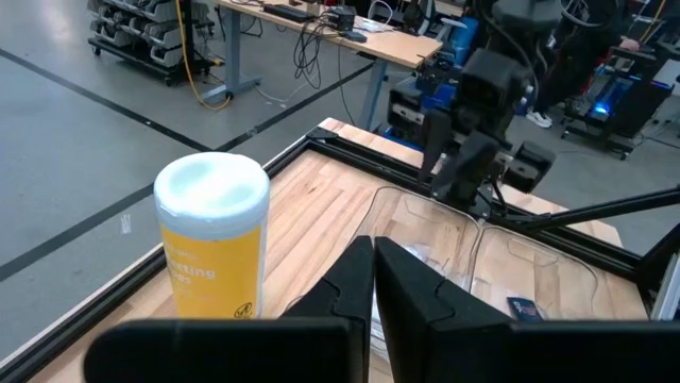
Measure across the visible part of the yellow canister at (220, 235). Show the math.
True size: about 9.4 cm
Opposite edges: (162, 235), (265, 235)
Size in pixels = 265 - 162 = 103 px
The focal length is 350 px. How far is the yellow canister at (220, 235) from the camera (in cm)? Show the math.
Depth = focal length * true size / size in pixels = 350 * 9.4 / 103 = 31.9 cm
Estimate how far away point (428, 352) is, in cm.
6.1
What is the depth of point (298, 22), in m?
2.044
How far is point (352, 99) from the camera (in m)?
3.287
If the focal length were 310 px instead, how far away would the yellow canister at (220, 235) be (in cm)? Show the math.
Depth = focal length * true size / size in pixels = 310 * 9.4 / 103 = 28.3 cm
